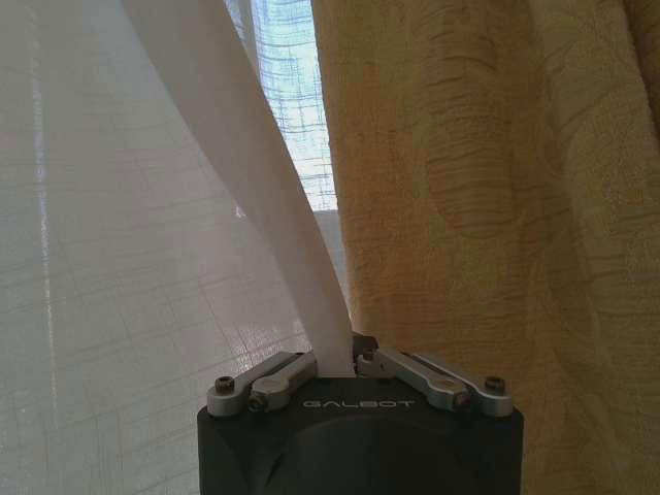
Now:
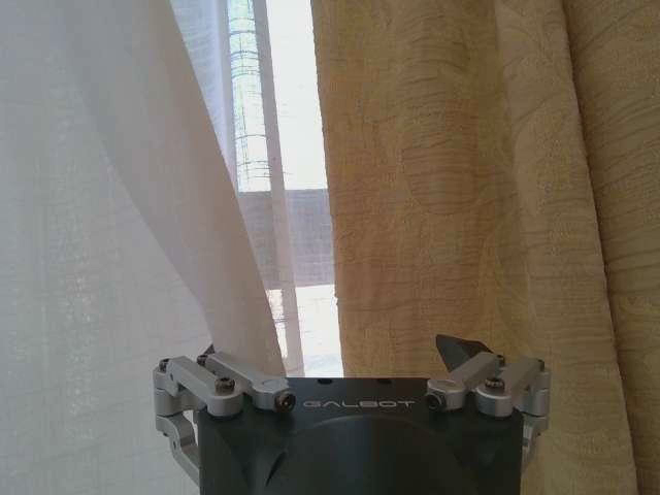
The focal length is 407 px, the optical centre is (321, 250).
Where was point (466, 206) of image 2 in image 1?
[506, 227]
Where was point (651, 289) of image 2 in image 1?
out of view
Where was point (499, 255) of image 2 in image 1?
[550, 284]
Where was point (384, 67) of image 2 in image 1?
[398, 69]
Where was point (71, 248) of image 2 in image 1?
[52, 286]
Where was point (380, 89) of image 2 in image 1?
[395, 94]
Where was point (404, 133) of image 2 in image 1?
[427, 143]
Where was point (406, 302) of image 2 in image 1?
[440, 345]
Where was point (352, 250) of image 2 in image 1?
[370, 282]
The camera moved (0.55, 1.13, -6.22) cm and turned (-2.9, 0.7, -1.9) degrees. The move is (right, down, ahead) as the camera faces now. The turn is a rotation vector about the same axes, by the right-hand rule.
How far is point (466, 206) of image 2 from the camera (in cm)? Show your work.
Match in image 1: (506, 227)
Lens distortion: small
With the camera's turn undone = (506, 227) rotated by (2.9, -0.7, 1.9) degrees = (502, 213)
Disparity in x = 502 - 466 = 36 px
Pixels from centre = 502 - 321 = 181 px
Depth = (focal length × move right - pixels from centre × move ahead) / disparity = (407 × 0.55 - 181 × (-6.22)) / 36 = (223.85 - (-1125.82)) / 36 = 1349.67 / 36 = 37.5 cm
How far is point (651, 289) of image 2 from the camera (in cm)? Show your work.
Match in image 1: out of view, so can't triangulate
Depth by eye ≈ 27.7 cm
